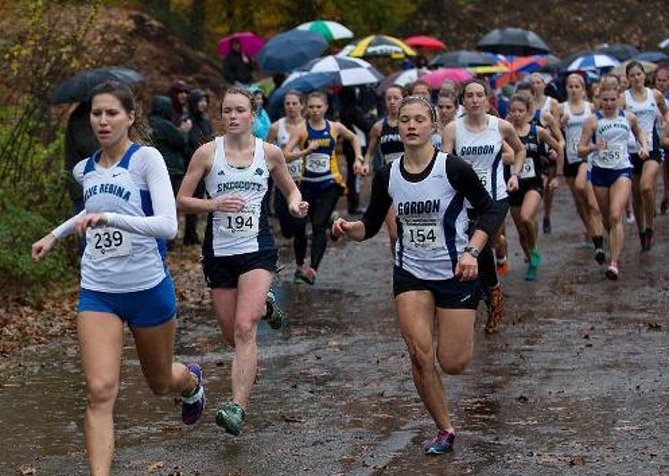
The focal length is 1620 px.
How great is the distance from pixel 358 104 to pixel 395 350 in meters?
14.5

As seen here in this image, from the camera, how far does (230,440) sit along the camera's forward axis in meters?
9.04

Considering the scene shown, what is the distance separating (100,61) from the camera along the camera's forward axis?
22.2 meters

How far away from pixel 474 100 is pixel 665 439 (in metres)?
4.74

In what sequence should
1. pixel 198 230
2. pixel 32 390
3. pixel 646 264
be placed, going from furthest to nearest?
pixel 198 230, pixel 646 264, pixel 32 390

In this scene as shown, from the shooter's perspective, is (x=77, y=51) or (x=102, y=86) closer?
(x=102, y=86)

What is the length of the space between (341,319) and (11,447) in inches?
200

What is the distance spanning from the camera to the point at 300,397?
1027 cm

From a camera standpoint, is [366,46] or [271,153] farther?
[366,46]

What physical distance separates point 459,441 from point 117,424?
84.9 inches

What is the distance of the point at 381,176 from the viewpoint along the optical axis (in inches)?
343

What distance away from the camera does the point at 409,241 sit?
859 cm

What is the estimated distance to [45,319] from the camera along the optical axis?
14129 millimetres

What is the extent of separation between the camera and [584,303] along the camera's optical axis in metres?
14.1

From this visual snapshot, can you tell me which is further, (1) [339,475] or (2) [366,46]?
(2) [366,46]

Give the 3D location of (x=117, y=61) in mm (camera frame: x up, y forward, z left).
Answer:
(3148, 28787, 3853)

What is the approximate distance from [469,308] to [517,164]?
584cm

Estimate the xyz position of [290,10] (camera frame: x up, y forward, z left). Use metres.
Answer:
(5.71, 40.61, 1.11)

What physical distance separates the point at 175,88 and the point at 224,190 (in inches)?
427

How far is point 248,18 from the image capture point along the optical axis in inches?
1613

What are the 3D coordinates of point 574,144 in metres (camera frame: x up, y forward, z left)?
(1.03, 17.95, -2.64)

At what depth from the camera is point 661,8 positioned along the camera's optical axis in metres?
52.4

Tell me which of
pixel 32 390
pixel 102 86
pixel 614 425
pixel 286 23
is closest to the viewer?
pixel 102 86
